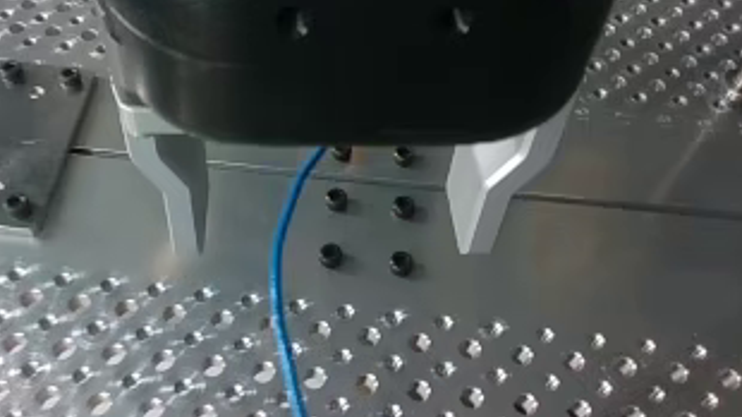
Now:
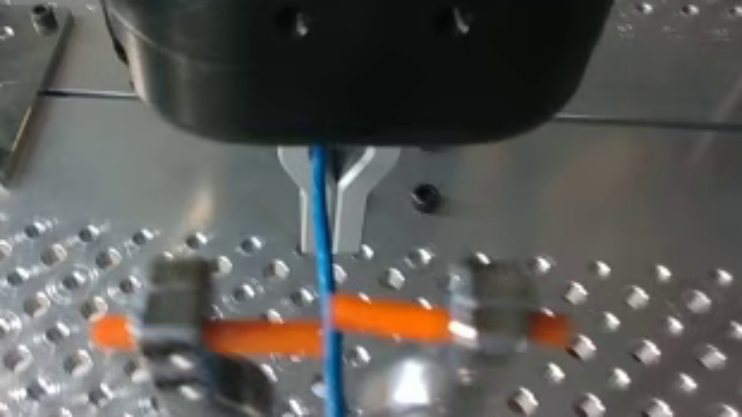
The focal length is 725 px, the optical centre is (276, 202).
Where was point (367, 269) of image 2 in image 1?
[349, 326]
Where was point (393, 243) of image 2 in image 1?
[372, 302]
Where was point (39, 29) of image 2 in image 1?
[66, 90]
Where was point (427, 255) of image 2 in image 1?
[400, 316]
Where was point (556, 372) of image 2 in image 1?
out of view
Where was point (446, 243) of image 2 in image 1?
[417, 304]
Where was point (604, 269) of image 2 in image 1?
[549, 335]
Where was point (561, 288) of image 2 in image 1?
[512, 351]
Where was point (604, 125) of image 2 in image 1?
[559, 203]
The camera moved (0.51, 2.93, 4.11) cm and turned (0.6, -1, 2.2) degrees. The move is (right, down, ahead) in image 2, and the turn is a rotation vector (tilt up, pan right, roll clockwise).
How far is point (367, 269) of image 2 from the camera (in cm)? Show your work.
Match in image 1: (349, 326)
Lens distortion: small
With the camera's turn undone = (349, 326) rotated by (-0.6, 1, -2.2) degrees = (367, 331)
Parallax in y = 331 − 269 = 62 px
Pixels from centre = 331 − 202 = 129 px
Depth = (focal length × move down − pixels from centre × move ahead) / parallax = (725 × 2.93 − 129 × 4.11) / 62 = (2124.25 − 530.19) / 62 = 1594.06 / 62 = 25.7 cm
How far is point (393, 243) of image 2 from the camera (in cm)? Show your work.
Match in image 1: (372, 302)
Lens distortion: small
With the camera's turn undone = (372, 302) rotated by (-0.6, 1, -2.2) degrees = (389, 306)
Parallax in y = 306 − 243 = 63 px
Pixels from centre = 306 − 202 = 104 px
Depth = (focal length × move down − pixels from centre × move ahead) / parallax = (725 × 2.93 − 104 × 4.11) / 63 = (2124.25 − 427.44) / 63 = 1696.81 / 63 = 26.9 cm
